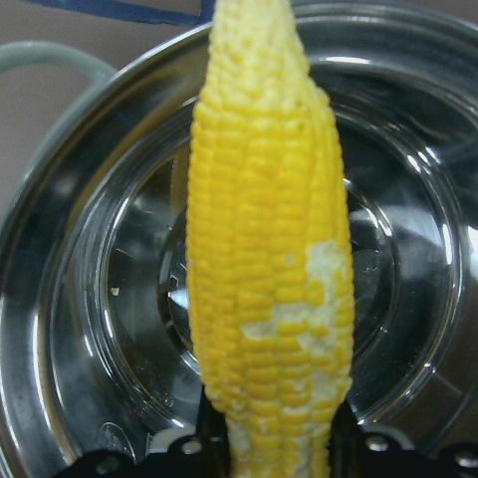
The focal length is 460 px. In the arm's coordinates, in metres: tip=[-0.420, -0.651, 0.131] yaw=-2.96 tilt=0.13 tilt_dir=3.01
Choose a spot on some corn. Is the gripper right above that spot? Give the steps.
Corn: pixel (271, 259)
Going straight down, the gripper lands at: (228, 299)
Gap right in the image ≈ -0.007 m (as if seen from straight overhead; perspective puts the point's pixel right of the landing spot)
Gap up in the image ≈ 0.060 m
Image right, in the arm's axes = (cos(yaw), sin(yaw)) = (cos(-2.96), sin(-2.96)) = (-0.984, -0.181)
Image up, in the arm's axes = (-sin(yaw), cos(yaw)) = (0.181, -0.984)
Move = gap right × image right + gap up × image up = -0.007 × (-0.984, -0.181) + 0.060 × (0.181, -0.984) = (0.018, -0.058) m
Target = tip + move = (-0.420, -0.651) + (0.018, -0.058) = (-0.402, -0.709) m
Distance to move = √(0.018² + (-0.058)²) = 0.061 m
Lined up (within 0.02 m)? 0.061 ≥ 0.02, so no
